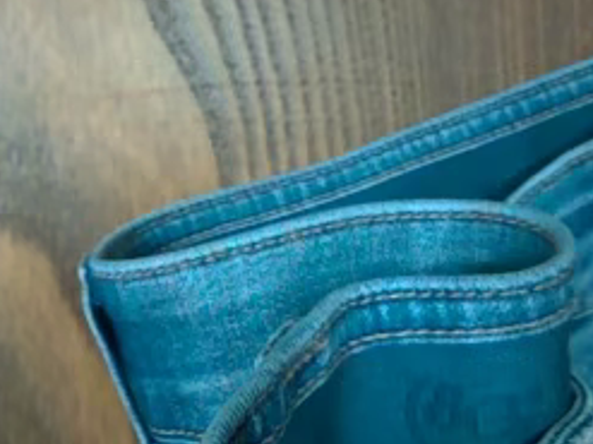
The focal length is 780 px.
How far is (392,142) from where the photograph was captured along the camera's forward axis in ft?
0.64

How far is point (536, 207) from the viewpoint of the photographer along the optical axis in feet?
0.62

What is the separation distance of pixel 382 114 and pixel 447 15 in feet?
0.09

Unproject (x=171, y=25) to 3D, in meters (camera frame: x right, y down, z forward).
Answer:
(-0.030, -0.046, 0.185)

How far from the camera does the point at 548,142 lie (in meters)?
0.20

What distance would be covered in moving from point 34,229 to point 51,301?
0.71 inches

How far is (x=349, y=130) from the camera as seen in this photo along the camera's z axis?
0.20 m

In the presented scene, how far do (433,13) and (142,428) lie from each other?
125 millimetres

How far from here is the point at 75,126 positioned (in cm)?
18.3

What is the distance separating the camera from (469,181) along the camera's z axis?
0.19 m

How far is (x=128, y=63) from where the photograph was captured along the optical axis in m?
0.18

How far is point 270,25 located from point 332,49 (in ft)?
0.05

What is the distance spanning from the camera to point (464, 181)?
0.19 meters

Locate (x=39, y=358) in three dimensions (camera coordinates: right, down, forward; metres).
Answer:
(-0.064, 0.034, 0.186)

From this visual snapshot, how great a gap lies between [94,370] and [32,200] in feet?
0.15

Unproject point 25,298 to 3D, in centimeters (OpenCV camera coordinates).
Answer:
(-6.6, 1.9, 18.4)

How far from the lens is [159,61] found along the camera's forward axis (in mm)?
185
